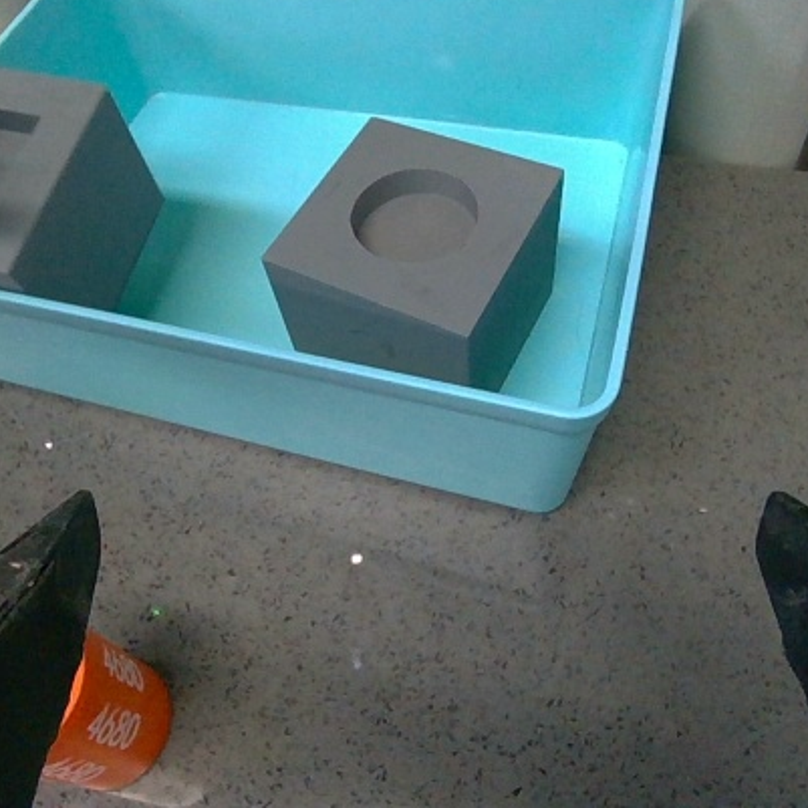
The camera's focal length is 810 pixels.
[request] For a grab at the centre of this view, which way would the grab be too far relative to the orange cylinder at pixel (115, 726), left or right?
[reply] Right
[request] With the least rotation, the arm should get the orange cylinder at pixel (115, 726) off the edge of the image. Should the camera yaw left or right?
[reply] Right
